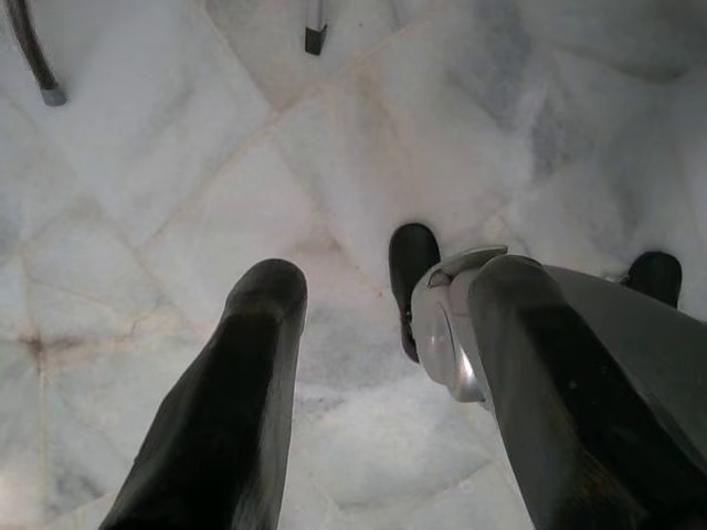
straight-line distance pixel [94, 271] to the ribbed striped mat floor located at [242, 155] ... Not in this picture.
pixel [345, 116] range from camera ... 57.5 cm.
